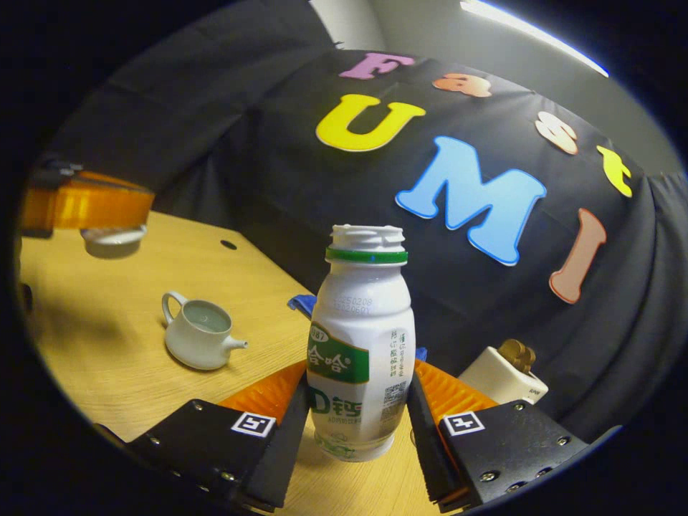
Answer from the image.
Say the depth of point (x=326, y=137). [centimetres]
Looks like 63.7 cm.
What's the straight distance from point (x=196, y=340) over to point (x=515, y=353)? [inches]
I get 20.4 in.
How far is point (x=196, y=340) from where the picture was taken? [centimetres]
I'd say 18.0 cm.
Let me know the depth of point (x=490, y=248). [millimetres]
About 466 mm from the camera.
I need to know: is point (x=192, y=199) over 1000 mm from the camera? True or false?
false
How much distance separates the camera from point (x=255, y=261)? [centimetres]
Maybe 61.5 cm.
